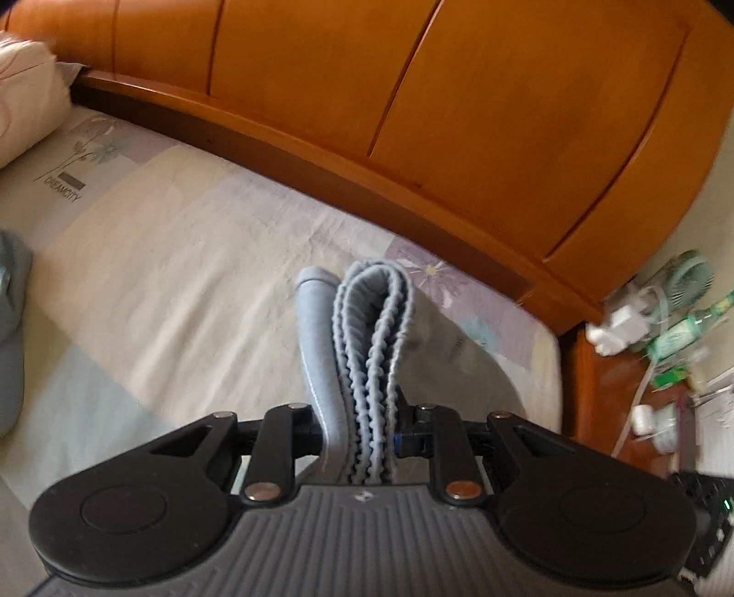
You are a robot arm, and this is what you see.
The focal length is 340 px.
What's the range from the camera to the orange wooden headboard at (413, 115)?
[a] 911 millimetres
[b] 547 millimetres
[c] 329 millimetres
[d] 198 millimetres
[c]
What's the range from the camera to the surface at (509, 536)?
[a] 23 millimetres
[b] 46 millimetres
[b]
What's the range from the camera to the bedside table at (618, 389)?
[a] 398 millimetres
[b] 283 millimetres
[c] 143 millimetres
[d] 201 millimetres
[a]
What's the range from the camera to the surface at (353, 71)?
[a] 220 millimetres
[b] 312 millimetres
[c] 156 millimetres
[b]
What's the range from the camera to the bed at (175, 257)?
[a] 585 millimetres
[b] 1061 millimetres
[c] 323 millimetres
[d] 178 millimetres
[c]
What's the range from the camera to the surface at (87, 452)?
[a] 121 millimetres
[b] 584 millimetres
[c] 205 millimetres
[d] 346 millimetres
[c]
